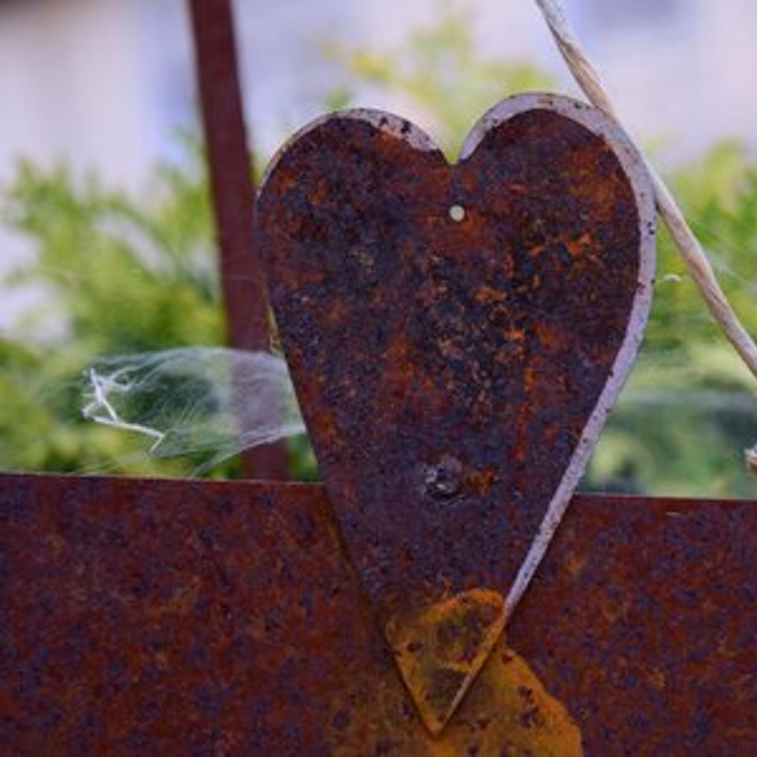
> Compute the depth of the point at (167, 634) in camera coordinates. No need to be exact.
Roughly 464 millimeters.
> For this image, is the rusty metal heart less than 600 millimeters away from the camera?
Yes.
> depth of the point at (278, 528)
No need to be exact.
I'd estimate 464 millimeters.
